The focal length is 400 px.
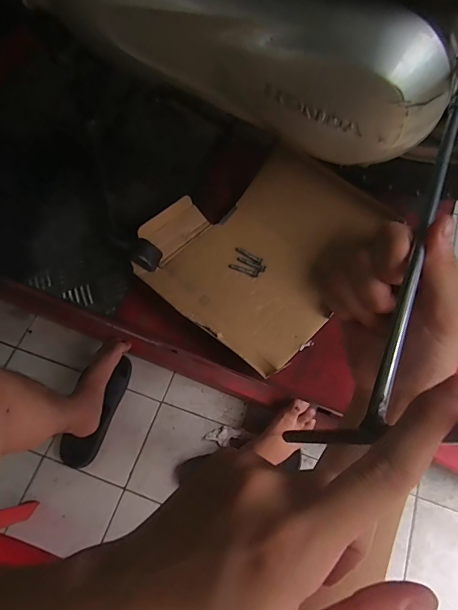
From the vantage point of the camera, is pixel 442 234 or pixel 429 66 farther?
pixel 429 66

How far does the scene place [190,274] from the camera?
547 mm

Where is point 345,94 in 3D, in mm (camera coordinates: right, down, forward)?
(88, -158, 304)

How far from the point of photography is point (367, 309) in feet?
0.813

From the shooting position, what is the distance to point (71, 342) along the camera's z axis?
963 millimetres

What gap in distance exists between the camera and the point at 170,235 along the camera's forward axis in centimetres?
56.4

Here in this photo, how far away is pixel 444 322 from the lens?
0.216 meters

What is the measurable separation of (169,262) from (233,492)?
1.401 feet

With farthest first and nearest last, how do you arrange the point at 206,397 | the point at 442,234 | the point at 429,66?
the point at 206,397 → the point at 429,66 → the point at 442,234

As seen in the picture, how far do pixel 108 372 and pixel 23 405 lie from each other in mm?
347

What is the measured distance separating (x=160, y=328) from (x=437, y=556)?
0.730 m

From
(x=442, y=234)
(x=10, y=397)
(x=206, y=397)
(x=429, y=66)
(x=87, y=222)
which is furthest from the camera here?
(x=206, y=397)

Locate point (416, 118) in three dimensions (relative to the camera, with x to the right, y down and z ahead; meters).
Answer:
(0.143, -0.142, 0.308)

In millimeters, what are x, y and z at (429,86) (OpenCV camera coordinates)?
(146, -159, 294)

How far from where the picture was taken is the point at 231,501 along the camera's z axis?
14.9 cm

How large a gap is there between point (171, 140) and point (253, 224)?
0.211 meters

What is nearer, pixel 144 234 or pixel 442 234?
pixel 442 234

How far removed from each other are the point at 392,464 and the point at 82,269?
0.495 meters

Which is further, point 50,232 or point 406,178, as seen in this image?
point 50,232

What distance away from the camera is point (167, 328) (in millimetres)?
536

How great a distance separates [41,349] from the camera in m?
0.967

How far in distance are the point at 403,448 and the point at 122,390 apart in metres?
0.862

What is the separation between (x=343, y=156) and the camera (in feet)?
1.146
